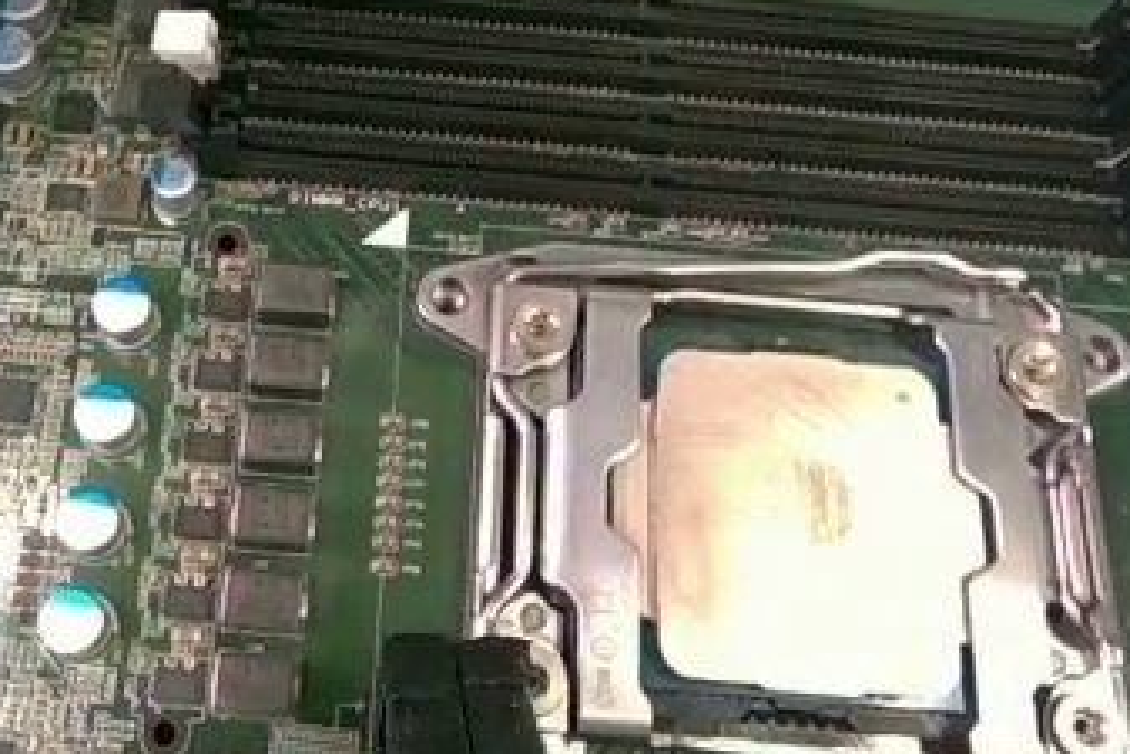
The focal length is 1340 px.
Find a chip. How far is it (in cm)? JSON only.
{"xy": [253, 681], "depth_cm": 16.7}
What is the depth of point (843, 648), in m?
0.165
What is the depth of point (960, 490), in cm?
17.4
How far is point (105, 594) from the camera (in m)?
0.171
